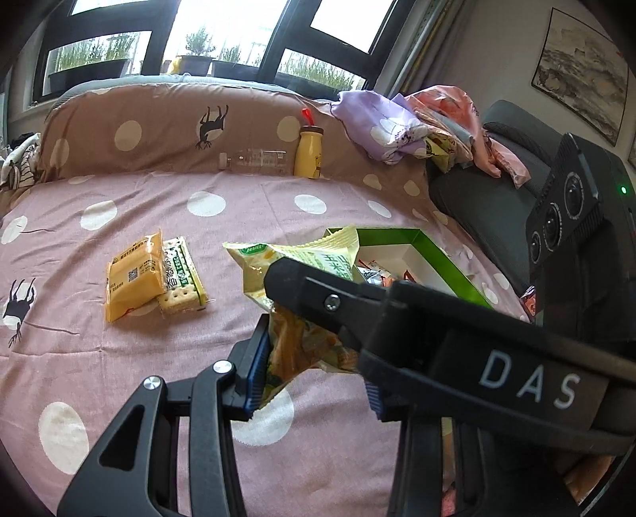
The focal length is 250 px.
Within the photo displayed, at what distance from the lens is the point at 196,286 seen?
0.782 ft

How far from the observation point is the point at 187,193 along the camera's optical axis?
1.216 feet

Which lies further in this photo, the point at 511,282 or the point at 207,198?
the point at 511,282

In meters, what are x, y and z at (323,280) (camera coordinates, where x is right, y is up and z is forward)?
(0.002, -0.007, 0.082)

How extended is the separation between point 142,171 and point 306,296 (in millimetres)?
517

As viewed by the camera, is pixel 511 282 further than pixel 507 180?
No

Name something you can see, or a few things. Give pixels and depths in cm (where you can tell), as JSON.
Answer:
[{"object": "yellow bottle", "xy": [308, 150], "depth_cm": 57.1}, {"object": "grey chair", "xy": [489, 198], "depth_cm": 72.0}, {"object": "brown dotted cushion", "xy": [159, 131], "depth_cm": 39.7}, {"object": "orange-yellow packet", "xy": [133, 274], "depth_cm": 19.3}, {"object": "clear plastic bottle", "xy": [254, 160]}, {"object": "pale yellow-green snack packet", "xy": [320, 255], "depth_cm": 12.5}]

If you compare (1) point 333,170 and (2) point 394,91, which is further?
(2) point 394,91

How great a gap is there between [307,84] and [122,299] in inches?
55.51

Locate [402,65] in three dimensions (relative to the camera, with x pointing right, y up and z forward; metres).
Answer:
(0.484, 1.129, 1.021)

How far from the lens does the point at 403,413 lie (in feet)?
0.205

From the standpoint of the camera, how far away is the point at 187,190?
1.236 feet

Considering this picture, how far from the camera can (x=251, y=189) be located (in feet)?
1.483

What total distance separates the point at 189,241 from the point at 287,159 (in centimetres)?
37.3

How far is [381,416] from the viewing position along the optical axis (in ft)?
0.214

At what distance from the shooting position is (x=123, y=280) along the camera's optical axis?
0.189m

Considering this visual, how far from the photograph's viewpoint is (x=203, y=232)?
0.325m

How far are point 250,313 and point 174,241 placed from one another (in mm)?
135
